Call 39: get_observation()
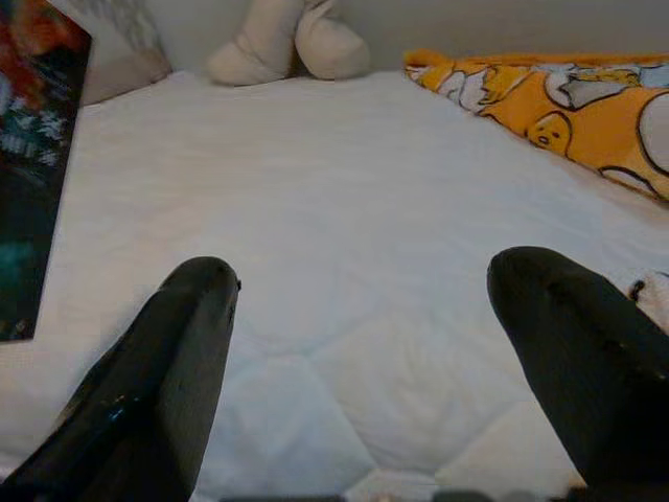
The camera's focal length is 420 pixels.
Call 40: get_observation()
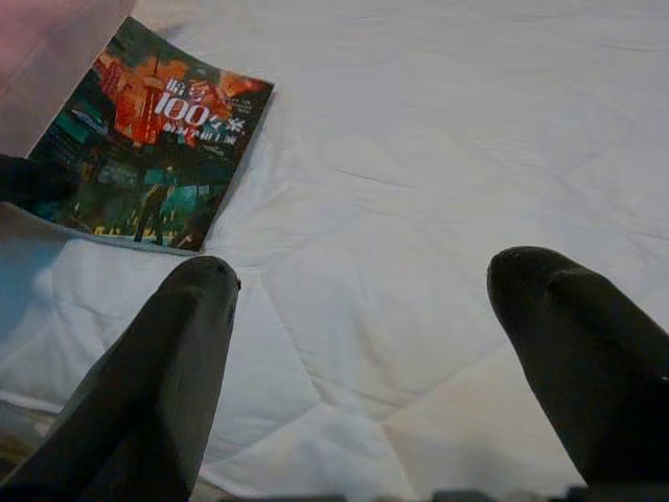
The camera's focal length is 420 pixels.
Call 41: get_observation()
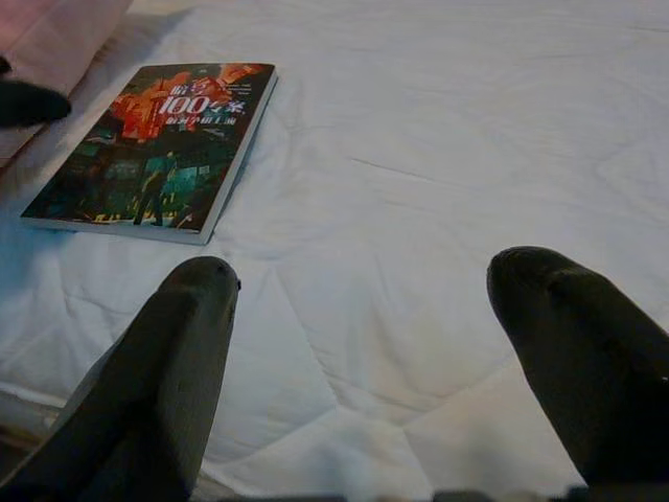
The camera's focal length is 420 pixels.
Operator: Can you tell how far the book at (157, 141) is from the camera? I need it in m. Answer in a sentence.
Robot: Its depth is about 0.339 m.
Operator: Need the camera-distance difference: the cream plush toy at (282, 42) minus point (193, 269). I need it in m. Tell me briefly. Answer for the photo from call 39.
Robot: Just about 1.058 m.
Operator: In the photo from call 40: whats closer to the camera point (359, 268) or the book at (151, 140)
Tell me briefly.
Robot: Going with point (359, 268).
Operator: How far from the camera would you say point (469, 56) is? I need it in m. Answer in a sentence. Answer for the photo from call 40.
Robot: That's 0.393 m.
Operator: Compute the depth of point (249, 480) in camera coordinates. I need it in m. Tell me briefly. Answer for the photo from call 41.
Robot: About 0.201 m from the camera.
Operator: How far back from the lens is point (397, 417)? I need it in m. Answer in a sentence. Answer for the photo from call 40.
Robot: I'd say 0.203 m.
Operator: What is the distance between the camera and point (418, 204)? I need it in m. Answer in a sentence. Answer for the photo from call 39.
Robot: Its depth is about 0.507 m.
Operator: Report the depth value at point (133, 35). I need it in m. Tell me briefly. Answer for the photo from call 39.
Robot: Somewhere near 1.232 m.
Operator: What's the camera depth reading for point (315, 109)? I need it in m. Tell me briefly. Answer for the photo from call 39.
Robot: 0.914 m or so.
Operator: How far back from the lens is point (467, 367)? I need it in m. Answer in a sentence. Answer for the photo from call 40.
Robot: I'd estimate 0.208 m.
